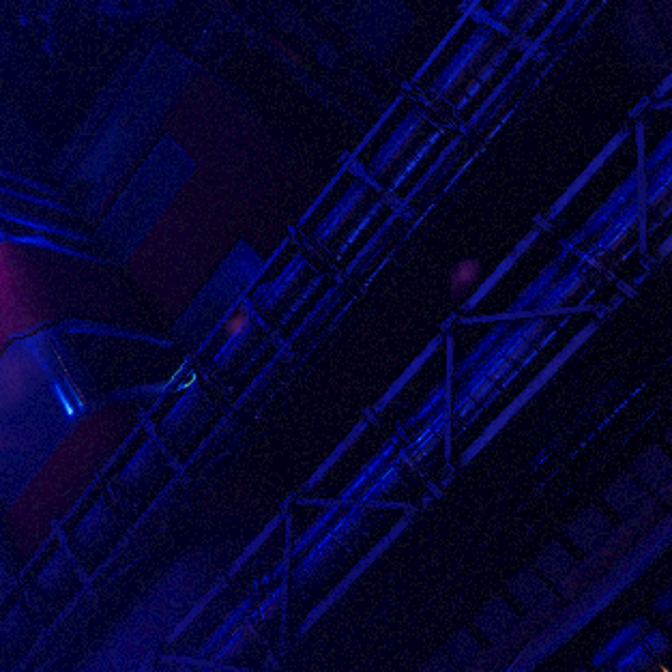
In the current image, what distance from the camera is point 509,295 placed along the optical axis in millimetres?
36726

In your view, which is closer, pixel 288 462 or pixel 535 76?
pixel 535 76

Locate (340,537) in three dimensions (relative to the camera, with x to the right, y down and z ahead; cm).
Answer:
(9, 399, 1392)

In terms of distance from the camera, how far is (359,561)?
1372 centimetres

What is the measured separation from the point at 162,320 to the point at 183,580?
52.7 ft

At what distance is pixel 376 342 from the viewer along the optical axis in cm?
2883

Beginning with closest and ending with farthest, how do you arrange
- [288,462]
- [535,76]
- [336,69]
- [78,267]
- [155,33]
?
[535,76], [336,69], [288,462], [78,267], [155,33]

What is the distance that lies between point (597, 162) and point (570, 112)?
27315 millimetres

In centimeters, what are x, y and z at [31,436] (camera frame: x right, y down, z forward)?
(-1202, 392, 2733)

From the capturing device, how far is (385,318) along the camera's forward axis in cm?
2877

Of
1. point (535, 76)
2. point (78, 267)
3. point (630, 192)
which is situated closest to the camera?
point (630, 192)

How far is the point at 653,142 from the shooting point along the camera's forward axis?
13356 mm

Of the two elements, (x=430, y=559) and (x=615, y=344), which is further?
(x=430, y=559)

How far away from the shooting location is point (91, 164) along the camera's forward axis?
130 feet

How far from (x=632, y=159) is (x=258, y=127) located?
18.1m

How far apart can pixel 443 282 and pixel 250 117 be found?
12.6 meters

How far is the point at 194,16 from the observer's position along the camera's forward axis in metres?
55.7

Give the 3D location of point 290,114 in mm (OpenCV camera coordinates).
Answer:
(-3731, -18468, 56230)

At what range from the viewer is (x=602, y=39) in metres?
37.3

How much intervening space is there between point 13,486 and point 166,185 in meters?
16.9

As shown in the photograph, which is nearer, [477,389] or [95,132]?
[477,389]

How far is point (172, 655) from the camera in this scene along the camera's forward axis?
1542 centimetres

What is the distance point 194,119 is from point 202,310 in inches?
402
